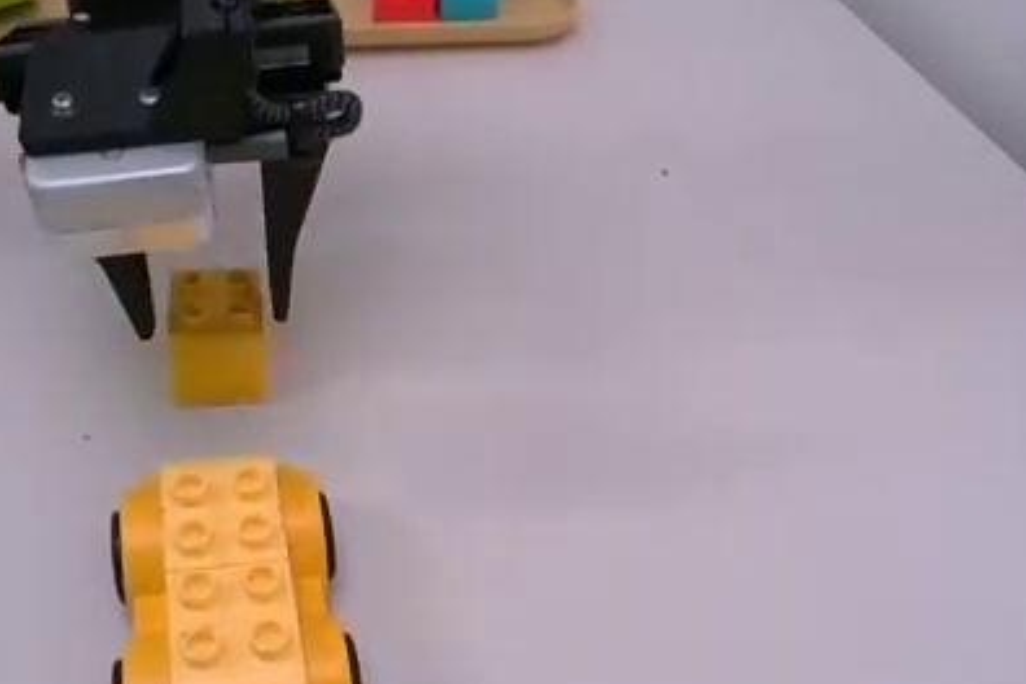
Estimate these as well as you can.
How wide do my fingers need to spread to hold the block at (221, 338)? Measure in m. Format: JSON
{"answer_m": 0.032}
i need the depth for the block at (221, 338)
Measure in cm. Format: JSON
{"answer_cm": 33.9}
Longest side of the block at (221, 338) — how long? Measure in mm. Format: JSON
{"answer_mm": 49}
